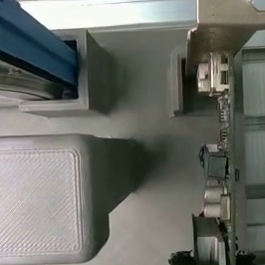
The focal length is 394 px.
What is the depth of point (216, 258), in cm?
13.8
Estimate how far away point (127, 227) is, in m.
0.226
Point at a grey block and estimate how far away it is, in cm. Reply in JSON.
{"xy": [27, 198], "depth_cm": 8.3}
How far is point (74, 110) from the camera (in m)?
0.188
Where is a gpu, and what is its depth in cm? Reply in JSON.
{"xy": [219, 172], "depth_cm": 14.7}
